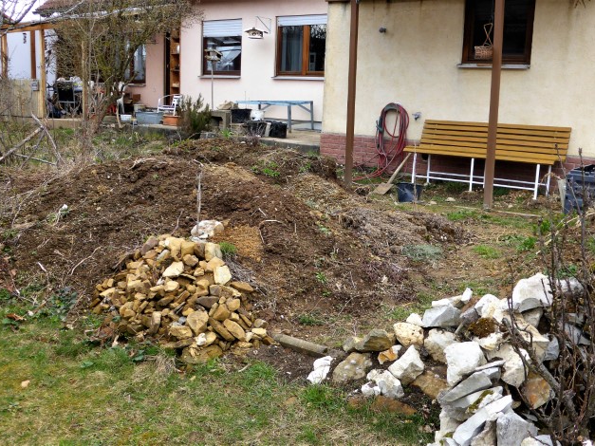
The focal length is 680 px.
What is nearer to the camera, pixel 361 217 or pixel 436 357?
pixel 436 357

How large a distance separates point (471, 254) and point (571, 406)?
165 inches

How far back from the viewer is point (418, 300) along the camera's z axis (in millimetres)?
5766

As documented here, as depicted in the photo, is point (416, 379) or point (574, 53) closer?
point (416, 379)

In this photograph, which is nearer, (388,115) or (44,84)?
(388,115)

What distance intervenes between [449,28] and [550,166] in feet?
9.54

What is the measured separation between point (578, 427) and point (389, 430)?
3.63ft

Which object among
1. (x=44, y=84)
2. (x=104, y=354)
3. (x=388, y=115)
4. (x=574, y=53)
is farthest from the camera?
(x=44, y=84)

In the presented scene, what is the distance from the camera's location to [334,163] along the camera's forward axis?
10.3 m

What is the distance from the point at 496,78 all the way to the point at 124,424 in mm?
7338

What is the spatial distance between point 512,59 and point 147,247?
7613 mm

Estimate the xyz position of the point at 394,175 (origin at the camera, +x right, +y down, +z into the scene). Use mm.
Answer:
(1619, -802, 11421)

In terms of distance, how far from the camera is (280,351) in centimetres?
477

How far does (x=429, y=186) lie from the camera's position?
11.4 metres

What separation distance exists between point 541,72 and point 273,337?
7.56 metres

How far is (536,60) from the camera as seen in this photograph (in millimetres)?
10567

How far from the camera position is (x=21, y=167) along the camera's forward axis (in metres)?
9.60

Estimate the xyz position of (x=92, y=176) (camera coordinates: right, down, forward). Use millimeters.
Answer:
(-2329, -534, 7816)

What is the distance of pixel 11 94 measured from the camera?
14.9 m

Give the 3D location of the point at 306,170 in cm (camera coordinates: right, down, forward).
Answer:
(12, -73, 949)

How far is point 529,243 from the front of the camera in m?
6.80

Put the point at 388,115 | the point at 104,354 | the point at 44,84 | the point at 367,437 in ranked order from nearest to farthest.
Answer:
1. the point at 367,437
2. the point at 104,354
3. the point at 388,115
4. the point at 44,84

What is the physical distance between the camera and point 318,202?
8341 millimetres
